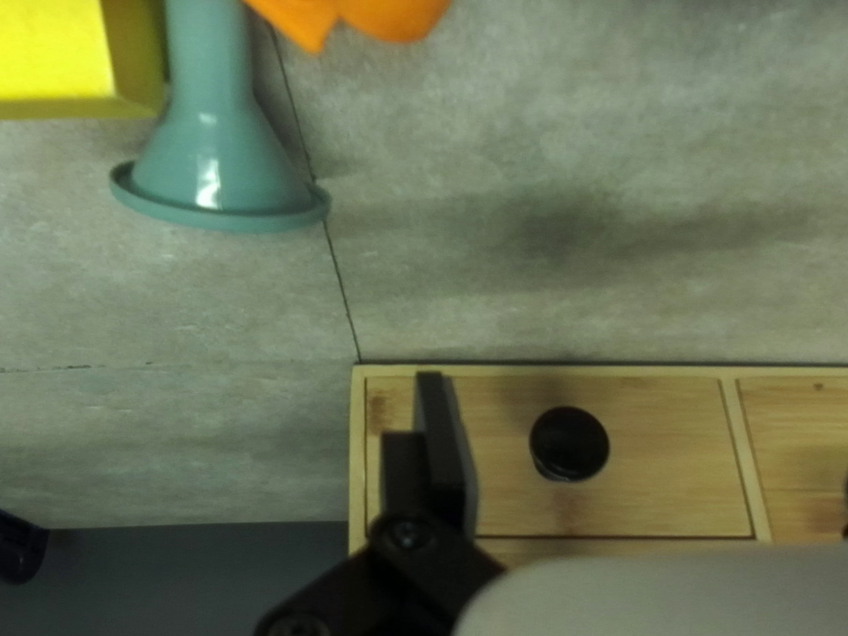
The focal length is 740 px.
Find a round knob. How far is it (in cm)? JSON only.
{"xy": [569, 444], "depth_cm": 28.7}
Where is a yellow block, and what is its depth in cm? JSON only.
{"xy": [13, 57], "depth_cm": 13.0}
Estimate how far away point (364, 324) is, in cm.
29.9
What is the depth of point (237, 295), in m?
0.278
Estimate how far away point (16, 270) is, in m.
0.263
